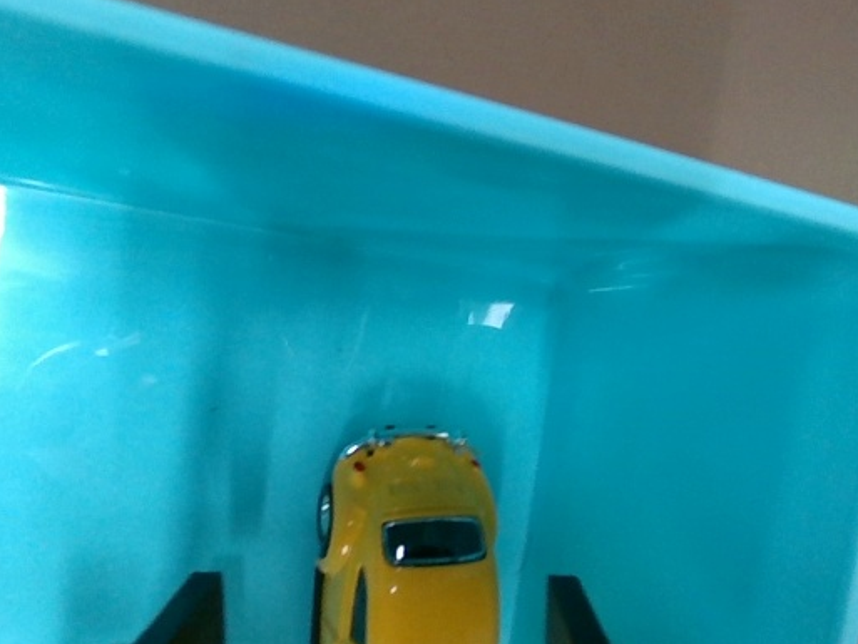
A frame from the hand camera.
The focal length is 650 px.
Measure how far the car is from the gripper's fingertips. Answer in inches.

0.7 in

